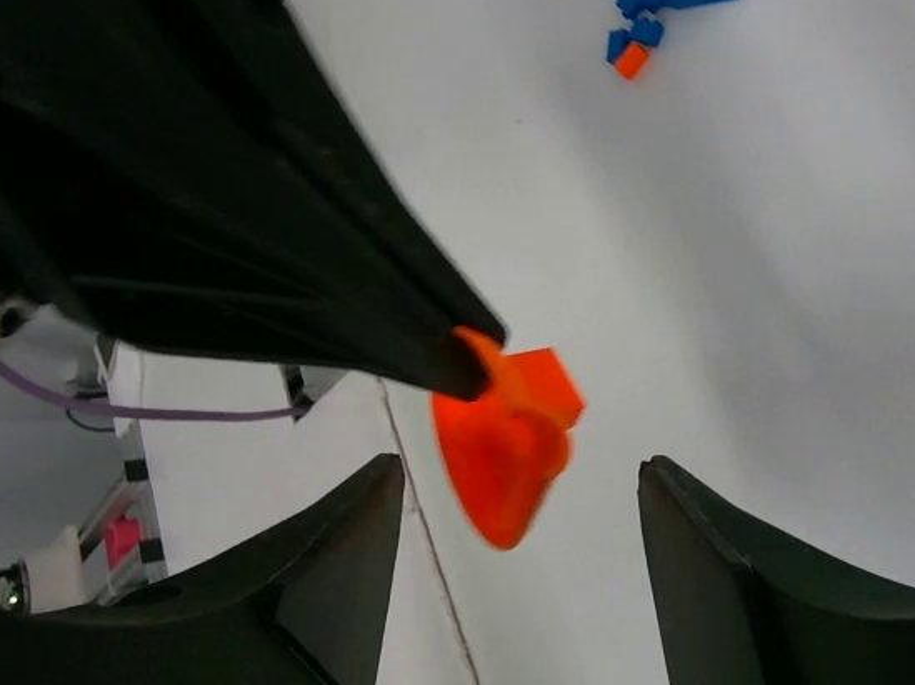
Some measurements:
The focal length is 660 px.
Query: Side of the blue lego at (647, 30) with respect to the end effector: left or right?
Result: right
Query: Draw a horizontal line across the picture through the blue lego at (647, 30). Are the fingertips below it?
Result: yes
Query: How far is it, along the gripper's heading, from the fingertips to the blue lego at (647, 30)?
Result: 27.1 cm
